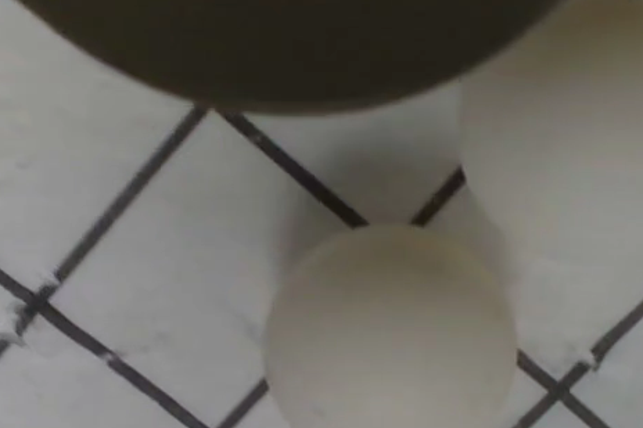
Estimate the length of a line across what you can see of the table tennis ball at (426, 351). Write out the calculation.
Actual span ≈ 4.0 cm
Edge pixels: (265, 351), (516, 351)
Span in pixels = 516 - 265 = 251 px
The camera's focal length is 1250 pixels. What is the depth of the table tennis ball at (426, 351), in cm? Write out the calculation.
Depth = focal length * actual span / span in pixels = 1250 * 4.0 / 251 = 19.9 cm
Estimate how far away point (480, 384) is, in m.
0.20
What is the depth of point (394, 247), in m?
0.20
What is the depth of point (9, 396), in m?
0.22
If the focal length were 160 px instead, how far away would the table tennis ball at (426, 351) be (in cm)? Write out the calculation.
Depth = focal length * actual span / span in pixels = 160 * 4.0 / 251 = 2.5 cm
